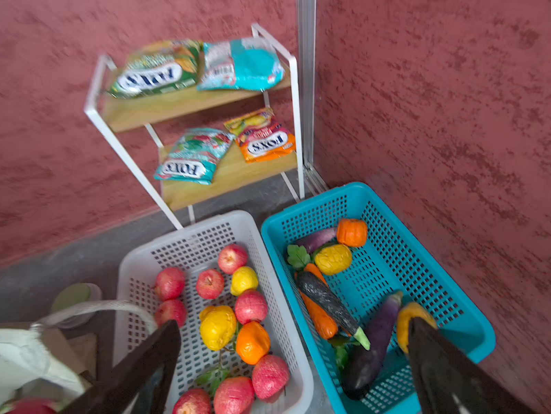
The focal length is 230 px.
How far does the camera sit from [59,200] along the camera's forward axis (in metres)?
0.589

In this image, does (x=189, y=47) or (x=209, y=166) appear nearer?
(x=189, y=47)

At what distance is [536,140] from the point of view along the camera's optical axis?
0.213 meters

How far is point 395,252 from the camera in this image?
18.49 inches

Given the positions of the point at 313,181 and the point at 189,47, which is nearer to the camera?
the point at 189,47

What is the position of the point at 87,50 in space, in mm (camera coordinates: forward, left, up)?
(420, 326, 256)

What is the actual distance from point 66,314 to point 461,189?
1.774ft

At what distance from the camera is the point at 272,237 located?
0.494m

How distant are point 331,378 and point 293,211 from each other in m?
0.278

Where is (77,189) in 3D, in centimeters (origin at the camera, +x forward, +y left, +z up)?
(58.7, 47.2, 3.9)

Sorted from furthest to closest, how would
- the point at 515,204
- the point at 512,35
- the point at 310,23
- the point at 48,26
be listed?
the point at 310,23 > the point at 48,26 > the point at 515,204 > the point at 512,35

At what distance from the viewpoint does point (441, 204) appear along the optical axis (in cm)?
34.8

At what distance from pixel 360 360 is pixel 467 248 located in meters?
0.233

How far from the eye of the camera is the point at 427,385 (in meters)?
0.082

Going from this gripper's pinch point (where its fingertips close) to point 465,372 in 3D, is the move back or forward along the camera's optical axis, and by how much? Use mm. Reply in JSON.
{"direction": "back", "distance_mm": 31}

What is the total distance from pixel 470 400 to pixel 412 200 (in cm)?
39.9

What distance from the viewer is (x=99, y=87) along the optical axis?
0.348 meters

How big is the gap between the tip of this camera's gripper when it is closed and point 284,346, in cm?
33.8

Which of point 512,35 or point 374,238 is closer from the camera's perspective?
point 512,35

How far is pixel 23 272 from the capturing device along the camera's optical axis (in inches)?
23.63

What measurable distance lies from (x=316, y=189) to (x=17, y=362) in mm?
619

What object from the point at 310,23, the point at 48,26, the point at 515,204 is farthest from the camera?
the point at 310,23

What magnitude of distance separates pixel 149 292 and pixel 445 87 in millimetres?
597

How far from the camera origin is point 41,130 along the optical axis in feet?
1.568

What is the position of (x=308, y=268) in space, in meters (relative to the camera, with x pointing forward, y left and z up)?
(0.488, -0.070, -0.121)

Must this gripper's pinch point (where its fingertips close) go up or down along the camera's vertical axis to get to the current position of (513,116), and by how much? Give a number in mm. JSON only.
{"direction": "up", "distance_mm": 137}

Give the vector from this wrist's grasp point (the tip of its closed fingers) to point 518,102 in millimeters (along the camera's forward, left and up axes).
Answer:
(120, -241, 147)
